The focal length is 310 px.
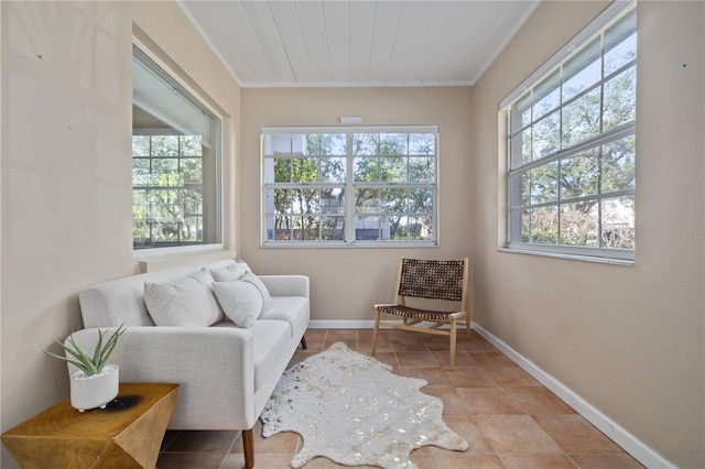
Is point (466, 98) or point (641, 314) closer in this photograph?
point (641, 314)

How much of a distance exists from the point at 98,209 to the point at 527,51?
121 inches

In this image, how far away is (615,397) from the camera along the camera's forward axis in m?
1.59

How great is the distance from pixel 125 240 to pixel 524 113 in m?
3.09

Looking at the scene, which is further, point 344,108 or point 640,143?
point 344,108

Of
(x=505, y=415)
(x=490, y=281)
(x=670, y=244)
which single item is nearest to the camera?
(x=670, y=244)

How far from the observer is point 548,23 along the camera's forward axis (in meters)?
2.13

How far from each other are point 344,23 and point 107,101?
175 centimetres

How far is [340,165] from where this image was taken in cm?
349

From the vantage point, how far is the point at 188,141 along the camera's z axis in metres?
2.57

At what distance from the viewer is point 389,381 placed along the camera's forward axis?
7.21 feet

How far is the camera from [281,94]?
3.43 m

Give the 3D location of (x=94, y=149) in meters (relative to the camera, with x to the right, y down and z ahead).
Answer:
(-1.31, -0.43, 1.55)

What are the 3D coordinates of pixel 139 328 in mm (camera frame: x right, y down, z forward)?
(-959, 424, 1377)

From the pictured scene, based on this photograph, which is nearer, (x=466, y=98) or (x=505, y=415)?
(x=505, y=415)

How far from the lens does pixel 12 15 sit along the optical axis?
3.88 ft

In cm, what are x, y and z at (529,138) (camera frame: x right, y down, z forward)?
(146, -80, 253)

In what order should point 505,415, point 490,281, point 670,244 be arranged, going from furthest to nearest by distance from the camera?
point 490,281
point 505,415
point 670,244

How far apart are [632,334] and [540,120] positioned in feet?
5.31

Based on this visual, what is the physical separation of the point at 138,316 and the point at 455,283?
2.56 metres

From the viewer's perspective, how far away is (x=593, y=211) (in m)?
1.83

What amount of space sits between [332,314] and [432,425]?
1.86 metres

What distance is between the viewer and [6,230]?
3.79ft
